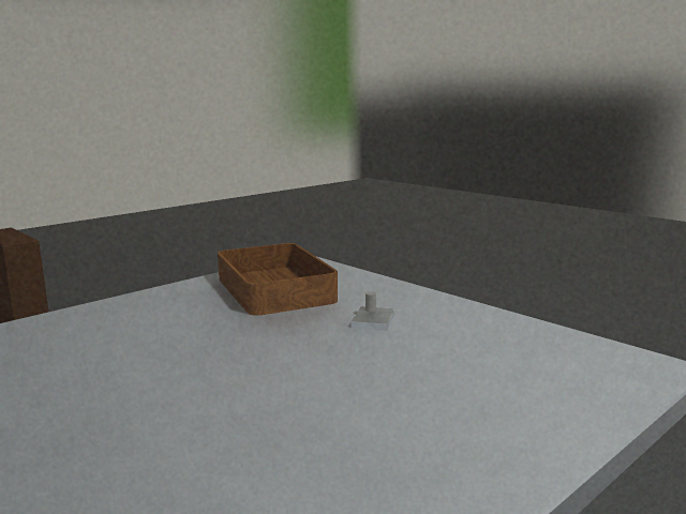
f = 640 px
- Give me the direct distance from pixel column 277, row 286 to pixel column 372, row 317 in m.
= 0.14
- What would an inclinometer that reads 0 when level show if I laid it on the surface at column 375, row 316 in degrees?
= 2
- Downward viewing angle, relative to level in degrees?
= 15
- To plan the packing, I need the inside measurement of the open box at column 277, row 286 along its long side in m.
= 0.20
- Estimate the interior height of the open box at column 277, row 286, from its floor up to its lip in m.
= 0.04
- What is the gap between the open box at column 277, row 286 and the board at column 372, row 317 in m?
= 0.05
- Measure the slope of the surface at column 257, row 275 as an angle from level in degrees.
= 1
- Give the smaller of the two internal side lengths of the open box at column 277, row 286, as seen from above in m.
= 0.13
